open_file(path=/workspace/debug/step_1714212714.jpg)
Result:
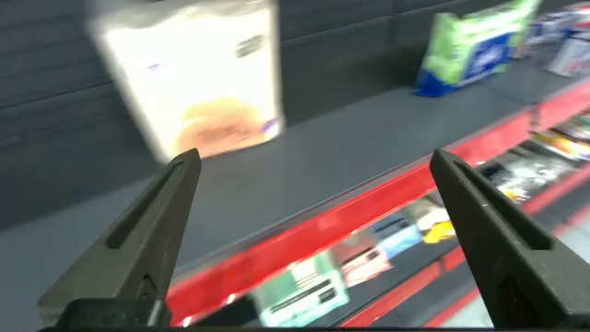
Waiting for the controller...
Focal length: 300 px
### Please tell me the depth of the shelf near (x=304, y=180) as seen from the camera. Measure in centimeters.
34.2 cm

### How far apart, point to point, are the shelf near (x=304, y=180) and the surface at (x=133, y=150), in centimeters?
23.4 cm

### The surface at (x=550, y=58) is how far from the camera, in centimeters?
51.1 cm

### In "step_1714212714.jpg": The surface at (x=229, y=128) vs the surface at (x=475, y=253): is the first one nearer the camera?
no

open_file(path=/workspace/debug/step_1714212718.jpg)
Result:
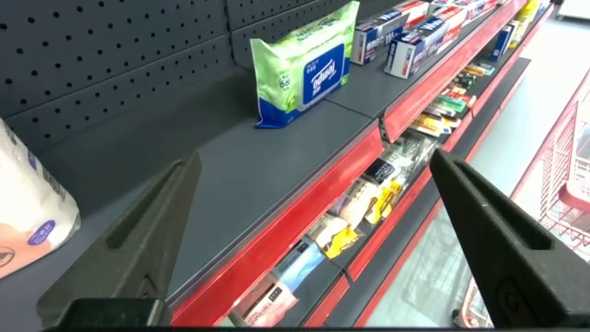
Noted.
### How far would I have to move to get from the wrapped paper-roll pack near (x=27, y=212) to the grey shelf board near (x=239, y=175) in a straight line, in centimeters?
18.5 cm

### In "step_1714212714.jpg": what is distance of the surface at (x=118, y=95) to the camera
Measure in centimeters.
44.5 cm

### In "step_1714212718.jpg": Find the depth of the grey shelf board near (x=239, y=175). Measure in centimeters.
34.2 cm

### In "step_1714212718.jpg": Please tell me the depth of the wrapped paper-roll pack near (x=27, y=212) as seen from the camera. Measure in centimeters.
24.5 cm

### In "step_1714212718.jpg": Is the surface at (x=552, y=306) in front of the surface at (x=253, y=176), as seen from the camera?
yes

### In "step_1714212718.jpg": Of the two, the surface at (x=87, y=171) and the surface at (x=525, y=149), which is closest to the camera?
the surface at (x=87, y=171)

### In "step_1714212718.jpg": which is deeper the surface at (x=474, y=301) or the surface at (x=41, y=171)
the surface at (x=474, y=301)

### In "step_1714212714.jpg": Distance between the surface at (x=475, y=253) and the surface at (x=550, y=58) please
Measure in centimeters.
60.2 cm

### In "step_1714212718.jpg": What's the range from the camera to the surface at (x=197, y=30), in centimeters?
49.1 cm

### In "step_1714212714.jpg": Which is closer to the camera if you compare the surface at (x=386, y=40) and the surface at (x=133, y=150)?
the surface at (x=133, y=150)

